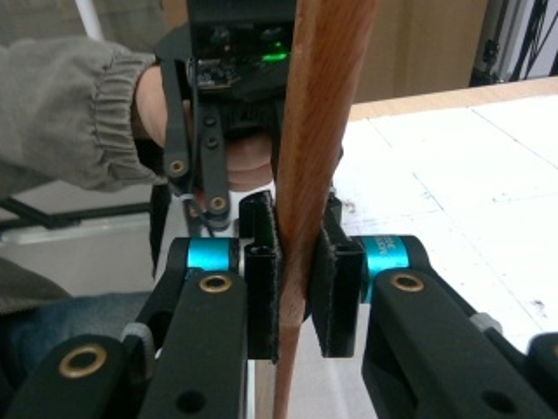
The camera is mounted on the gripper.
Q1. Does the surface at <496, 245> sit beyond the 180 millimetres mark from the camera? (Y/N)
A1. Y

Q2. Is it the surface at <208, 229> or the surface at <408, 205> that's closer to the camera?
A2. The surface at <208, 229> is closer.

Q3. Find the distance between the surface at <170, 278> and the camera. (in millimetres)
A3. About 80 millimetres from the camera.

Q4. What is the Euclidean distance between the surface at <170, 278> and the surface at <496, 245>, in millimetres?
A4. Looks like 292 millimetres.

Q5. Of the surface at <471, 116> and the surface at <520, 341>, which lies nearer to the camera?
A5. The surface at <520, 341> sits closer.

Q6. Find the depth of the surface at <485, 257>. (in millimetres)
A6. 292 millimetres from the camera.

